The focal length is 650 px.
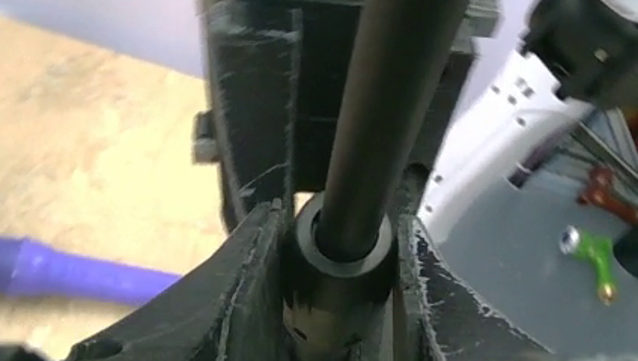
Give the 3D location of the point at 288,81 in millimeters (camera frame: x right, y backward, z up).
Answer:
(-7, -160, 25)

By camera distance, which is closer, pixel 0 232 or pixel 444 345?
pixel 444 345

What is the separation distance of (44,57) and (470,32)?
0.701 metres

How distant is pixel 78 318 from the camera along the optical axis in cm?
59.0

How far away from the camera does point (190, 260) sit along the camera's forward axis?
0.662 m

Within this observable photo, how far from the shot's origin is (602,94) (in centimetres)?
45.0

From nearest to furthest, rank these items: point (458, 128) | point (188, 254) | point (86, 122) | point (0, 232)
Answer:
point (458, 128) < point (0, 232) < point (188, 254) < point (86, 122)

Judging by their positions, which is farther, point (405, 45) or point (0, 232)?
point (0, 232)

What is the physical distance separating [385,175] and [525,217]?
0.831 meters

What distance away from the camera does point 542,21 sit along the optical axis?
45.8cm

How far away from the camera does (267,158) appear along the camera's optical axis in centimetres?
17.3

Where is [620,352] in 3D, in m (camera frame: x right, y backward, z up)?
(0.369, -0.780, -0.210)

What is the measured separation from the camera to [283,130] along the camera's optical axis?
16.9 cm

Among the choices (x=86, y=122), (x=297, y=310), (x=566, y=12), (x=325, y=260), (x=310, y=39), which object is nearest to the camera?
(x=297, y=310)

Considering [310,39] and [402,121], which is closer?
[402,121]

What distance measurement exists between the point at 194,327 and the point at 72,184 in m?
0.628

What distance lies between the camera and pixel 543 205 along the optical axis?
904 millimetres

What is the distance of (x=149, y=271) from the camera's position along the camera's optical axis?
608 millimetres

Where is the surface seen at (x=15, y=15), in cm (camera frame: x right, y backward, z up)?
(-36.9, -80.7, 20.3)

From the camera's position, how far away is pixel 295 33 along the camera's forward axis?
0.153m

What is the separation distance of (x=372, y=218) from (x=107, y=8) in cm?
77.0

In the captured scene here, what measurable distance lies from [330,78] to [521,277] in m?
0.688

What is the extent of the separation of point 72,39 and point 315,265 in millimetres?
767
